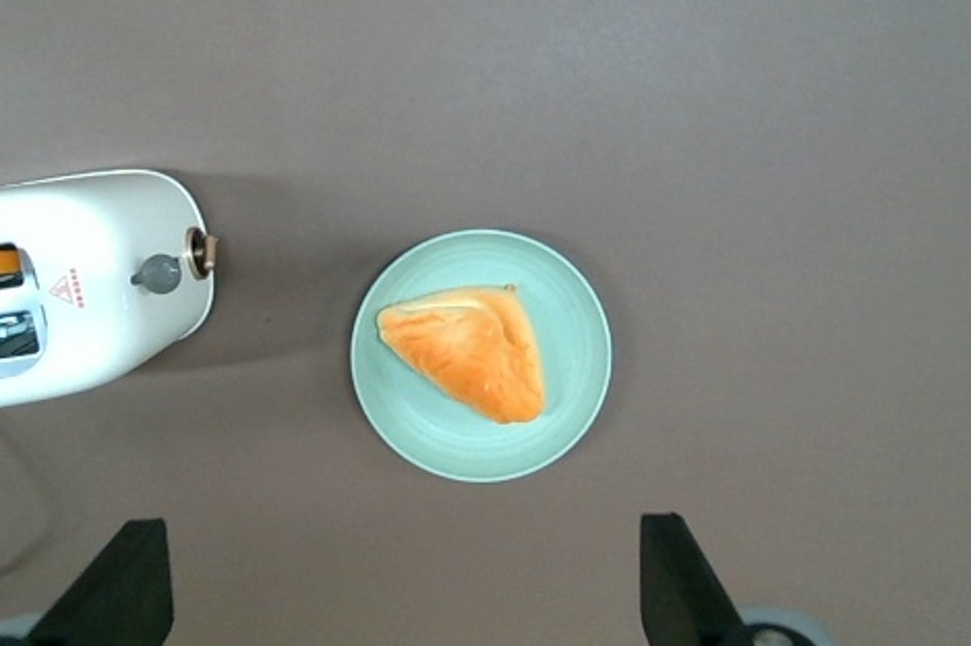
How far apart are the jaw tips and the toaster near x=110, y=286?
approx 14.7 inches
